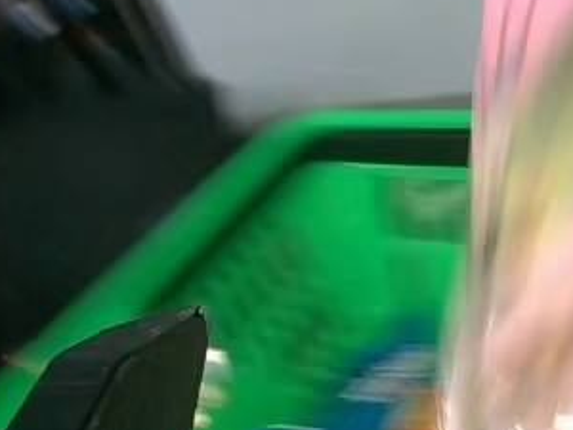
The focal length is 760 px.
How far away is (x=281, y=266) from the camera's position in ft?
1.253

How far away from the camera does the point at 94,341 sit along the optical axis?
0.087 m

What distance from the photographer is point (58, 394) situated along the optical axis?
77 millimetres

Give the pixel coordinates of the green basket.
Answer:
(274,199)

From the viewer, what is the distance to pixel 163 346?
8.9 cm
